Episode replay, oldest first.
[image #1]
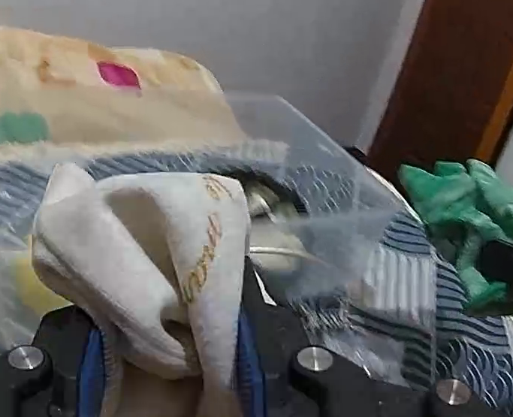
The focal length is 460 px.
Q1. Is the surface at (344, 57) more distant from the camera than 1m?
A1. yes

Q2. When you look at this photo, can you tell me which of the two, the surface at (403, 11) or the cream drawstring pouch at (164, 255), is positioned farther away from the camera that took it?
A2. the surface at (403, 11)

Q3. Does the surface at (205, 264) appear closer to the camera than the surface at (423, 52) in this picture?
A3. yes

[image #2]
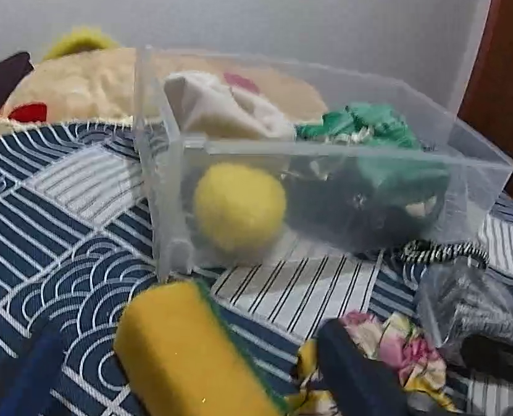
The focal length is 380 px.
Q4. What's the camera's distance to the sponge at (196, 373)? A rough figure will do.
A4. about 0.1m

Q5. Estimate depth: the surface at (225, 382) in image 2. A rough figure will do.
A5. about 0.1m

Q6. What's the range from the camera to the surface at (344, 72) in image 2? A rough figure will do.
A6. about 0.3m

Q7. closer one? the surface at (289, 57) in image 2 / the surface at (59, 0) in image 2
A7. the surface at (59, 0) in image 2

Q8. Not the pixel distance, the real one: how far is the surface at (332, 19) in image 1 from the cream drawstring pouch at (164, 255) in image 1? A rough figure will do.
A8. about 2.2m

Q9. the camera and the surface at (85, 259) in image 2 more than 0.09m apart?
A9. yes

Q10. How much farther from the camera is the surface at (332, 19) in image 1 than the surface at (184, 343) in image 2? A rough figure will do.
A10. 1.9m

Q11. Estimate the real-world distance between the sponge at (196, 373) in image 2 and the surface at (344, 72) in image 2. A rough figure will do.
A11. about 0.3m

